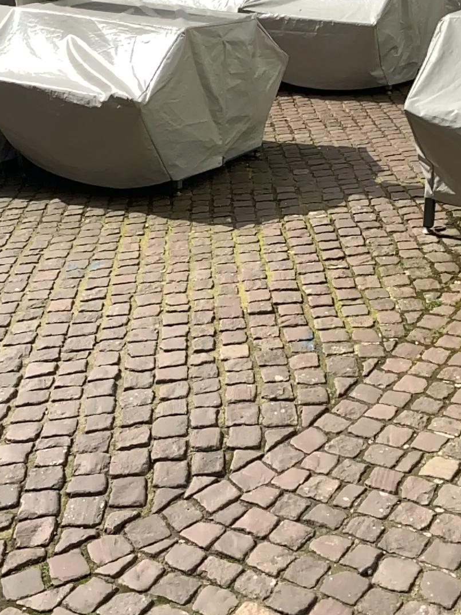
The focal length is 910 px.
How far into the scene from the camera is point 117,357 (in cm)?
319

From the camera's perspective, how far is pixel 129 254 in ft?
13.4

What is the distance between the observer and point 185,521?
7.81 ft

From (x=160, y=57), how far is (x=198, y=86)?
10.7 inches

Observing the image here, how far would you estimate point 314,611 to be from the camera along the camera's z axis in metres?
2.04

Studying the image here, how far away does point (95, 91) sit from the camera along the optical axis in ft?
15.1

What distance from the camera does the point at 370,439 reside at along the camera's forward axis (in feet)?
8.61

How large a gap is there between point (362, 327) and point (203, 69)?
2.11 meters

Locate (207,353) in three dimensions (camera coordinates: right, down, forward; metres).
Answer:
(-0.08, 0.15, 3.16)

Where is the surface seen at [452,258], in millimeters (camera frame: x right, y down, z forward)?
(913, -199, 3722)

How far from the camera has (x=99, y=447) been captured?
2.70 metres

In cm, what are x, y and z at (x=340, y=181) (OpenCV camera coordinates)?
(58, -67, 479)

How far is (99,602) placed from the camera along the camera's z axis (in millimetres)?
2141

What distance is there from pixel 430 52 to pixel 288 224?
41.4 inches

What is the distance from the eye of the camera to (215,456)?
262 centimetres
